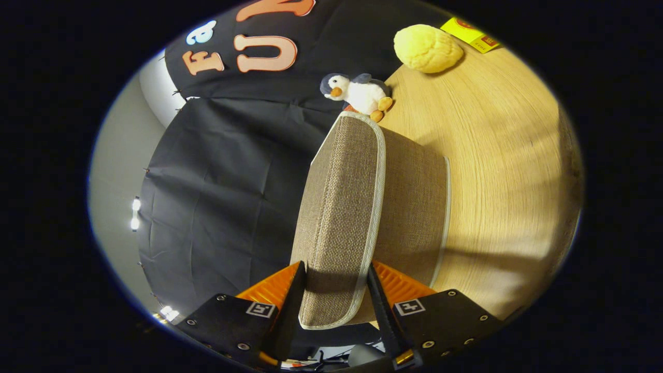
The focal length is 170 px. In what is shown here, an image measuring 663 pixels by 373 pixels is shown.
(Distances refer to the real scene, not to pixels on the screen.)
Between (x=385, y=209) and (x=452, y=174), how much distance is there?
145 mm

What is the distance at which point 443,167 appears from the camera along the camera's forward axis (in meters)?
0.217

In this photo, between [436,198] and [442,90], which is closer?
[436,198]

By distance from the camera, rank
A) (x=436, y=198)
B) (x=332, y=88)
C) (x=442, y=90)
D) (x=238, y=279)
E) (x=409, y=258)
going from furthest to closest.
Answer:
(x=238, y=279) → (x=332, y=88) → (x=442, y=90) → (x=436, y=198) → (x=409, y=258)

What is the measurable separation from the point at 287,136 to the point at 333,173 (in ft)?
3.008

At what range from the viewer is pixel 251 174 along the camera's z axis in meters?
0.863

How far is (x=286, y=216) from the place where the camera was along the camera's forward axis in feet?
2.797

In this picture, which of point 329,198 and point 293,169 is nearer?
point 329,198

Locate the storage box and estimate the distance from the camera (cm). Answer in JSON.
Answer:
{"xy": [414, 207], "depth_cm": 18.5}

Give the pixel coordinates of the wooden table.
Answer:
[492,171]

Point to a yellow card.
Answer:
[471,33]

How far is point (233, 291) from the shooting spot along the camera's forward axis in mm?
670

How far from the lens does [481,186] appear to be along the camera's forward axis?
16.2 cm

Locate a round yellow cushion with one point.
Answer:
[428, 48]

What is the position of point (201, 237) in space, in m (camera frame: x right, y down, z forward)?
(-0.768, 0.289, 0.707)

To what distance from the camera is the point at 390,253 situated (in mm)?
167

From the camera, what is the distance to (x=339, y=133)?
152mm

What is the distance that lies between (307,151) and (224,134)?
1.939ft

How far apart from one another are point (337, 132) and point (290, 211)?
771 mm

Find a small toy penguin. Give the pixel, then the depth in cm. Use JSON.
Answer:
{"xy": [357, 92], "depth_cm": 40.9}

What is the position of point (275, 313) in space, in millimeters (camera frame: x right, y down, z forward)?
(-32, 72, 63)

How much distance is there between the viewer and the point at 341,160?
0.473 feet
